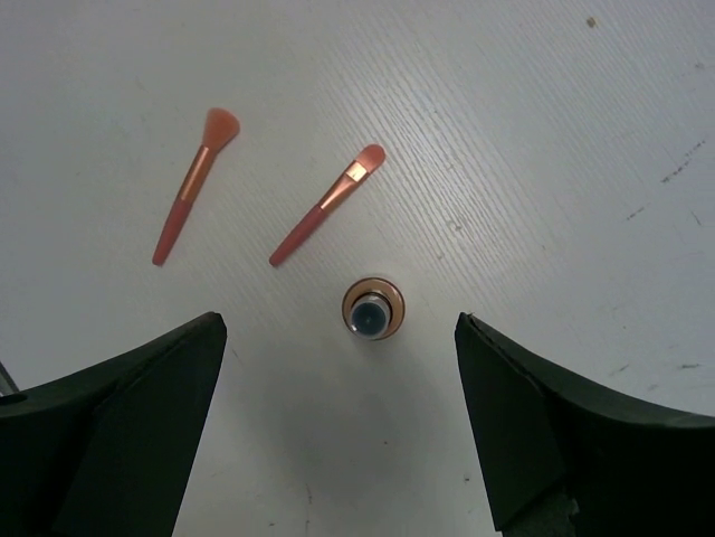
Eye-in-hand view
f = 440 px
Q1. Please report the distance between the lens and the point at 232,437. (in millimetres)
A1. Close to 314 millimetres.

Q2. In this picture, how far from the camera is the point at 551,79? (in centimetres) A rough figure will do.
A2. 28 centimetres or so.

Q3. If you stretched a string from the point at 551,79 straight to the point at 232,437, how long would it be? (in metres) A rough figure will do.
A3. Just about 0.33 metres.

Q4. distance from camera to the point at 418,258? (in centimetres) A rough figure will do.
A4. About 30 centimetres.

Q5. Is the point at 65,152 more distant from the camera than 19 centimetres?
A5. Yes

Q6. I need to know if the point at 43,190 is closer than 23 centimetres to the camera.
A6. No

